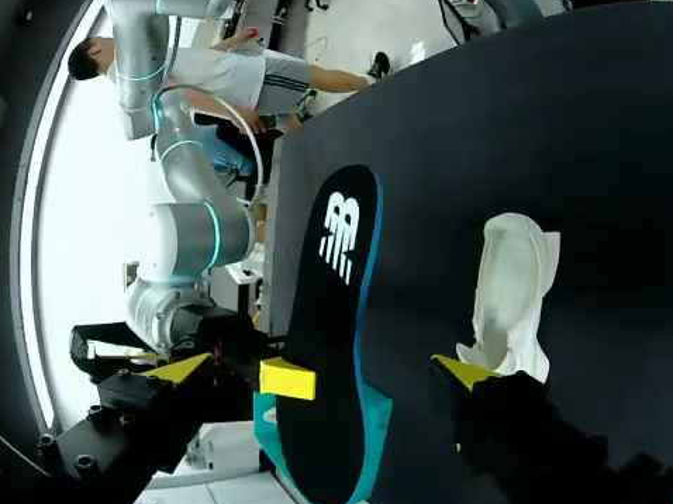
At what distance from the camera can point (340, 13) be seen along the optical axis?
2.105 meters

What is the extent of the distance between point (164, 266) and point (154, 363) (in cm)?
224.4

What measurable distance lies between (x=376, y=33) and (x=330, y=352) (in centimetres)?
225.9

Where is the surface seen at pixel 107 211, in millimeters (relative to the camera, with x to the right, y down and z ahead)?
(-2226, -386, 2261)

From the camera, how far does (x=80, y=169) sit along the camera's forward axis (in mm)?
2049

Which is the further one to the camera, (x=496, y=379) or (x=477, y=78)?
(x=477, y=78)

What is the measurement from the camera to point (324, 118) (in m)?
0.767

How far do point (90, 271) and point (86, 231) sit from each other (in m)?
0.392

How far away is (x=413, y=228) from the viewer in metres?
0.513

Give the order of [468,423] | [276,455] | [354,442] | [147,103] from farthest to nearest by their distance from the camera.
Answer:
[276,455] > [147,103] > [354,442] > [468,423]

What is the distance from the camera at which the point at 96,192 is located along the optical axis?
2174 millimetres

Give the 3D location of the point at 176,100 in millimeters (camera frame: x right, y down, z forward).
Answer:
(-330, -316, 497)

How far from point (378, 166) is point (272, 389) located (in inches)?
19.78

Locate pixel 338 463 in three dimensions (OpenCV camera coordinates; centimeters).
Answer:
(0.3, 14.4, 16.6)

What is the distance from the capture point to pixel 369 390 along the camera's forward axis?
0.554 meters

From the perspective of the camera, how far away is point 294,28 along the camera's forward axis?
2863 mm

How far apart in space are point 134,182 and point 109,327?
1.465 metres

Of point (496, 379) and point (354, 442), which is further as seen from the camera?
point (354, 442)

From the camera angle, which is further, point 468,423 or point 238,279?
point 238,279

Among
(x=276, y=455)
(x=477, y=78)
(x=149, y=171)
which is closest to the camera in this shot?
(x=477, y=78)

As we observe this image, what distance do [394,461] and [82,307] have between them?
3.123 meters

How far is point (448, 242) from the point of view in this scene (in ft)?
1.488

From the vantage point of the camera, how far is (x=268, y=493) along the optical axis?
7.632 feet
